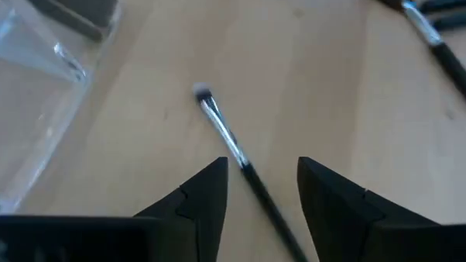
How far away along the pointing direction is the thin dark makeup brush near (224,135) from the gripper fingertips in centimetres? 3.4 centimetres forward.
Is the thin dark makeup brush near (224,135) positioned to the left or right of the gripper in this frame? I'm going with left.
